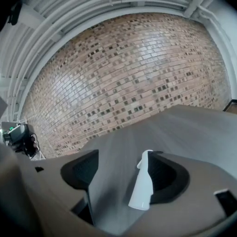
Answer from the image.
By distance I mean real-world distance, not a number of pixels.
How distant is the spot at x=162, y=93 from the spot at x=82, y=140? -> Measured point to point, the spot at x=82, y=140 and the spot at x=162, y=93 are 130.9 cm apart.
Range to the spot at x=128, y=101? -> The spot at x=128, y=101 appears at a camera distance of 79.1 cm.
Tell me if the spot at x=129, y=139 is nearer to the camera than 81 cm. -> Yes.
